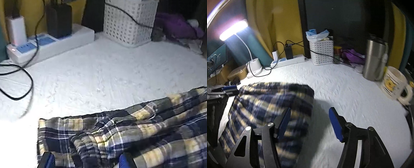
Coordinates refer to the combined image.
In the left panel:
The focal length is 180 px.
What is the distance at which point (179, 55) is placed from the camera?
0.416 m

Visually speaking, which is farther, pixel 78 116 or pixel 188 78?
pixel 188 78

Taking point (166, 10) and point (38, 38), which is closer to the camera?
point (38, 38)

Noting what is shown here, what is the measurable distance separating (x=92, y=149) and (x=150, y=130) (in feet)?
0.179

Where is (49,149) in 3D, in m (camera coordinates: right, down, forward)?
(-0.056, 0.067, 0.173)

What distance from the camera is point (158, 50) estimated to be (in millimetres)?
419

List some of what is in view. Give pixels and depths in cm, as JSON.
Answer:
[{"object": "white textured cover", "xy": [103, 76], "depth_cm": 31.1}, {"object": "white basket", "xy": [129, 17], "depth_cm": 36.3}]

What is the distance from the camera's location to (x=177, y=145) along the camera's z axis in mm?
150

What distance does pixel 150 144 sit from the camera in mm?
149

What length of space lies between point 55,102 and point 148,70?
0.622 ft

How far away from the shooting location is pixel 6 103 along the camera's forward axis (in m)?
0.237

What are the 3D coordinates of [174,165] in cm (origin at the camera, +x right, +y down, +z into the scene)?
(6.5, 7.0, 14.1)

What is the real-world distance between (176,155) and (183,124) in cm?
3.7

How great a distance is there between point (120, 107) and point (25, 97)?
0.142m

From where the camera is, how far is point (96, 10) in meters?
0.410

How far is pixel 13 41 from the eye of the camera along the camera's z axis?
12.44 inches

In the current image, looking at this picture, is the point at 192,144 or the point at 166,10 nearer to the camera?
the point at 192,144

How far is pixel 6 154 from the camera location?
174 millimetres
